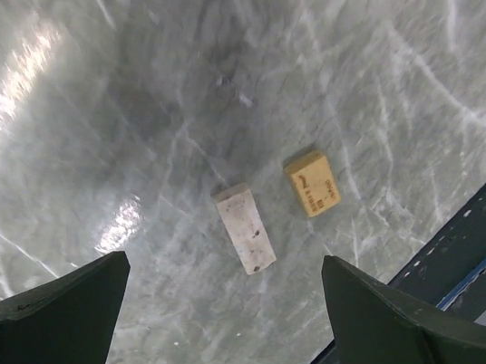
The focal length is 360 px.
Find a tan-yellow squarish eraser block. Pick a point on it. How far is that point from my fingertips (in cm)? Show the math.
Where the fingertips would meet: at (224, 261), depth ~ 14.9 cm
Tan-yellow squarish eraser block: at (314, 183), depth ~ 19.8 cm
Ahead = object depth - fingertip depth = 19.8 - 14.9 = 4.9 cm
Right of the fingertips ~ 4.8 cm
Down from the fingertips ~ -3.8 cm
Distance = sqrt(ahead**2 + right**2 + down**2) = sqrt(4.9**2 + 4.8**2 + (-3.8)**2) = 7.8 cm
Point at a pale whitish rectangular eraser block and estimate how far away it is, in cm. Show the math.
Location: (244, 228)
Edges: (229, 236), (261, 222)
Size in the image = sqrt((261 - 229)**2 + (236 - 222)**2) = 35 px
Real size ~ 1.9 cm
Distance = focal length * real size / size in the image = 360 * 1.9 / 35 = 19.5 cm
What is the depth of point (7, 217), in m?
0.170
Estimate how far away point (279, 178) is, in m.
0.205
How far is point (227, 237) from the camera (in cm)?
21.3
